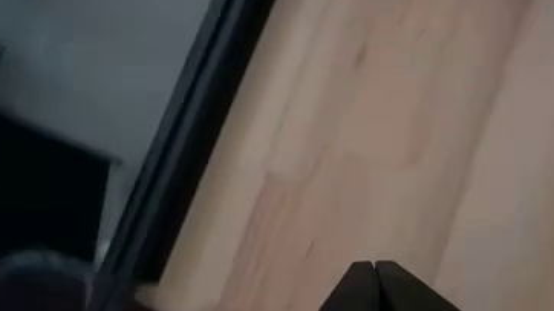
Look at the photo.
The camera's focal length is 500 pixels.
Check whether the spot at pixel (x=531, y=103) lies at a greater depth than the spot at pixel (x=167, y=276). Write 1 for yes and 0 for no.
0

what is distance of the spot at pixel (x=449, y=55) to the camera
I'd estimate 20.2 cm.

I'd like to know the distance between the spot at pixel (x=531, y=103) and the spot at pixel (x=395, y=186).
Estimated: 5.9 cm.

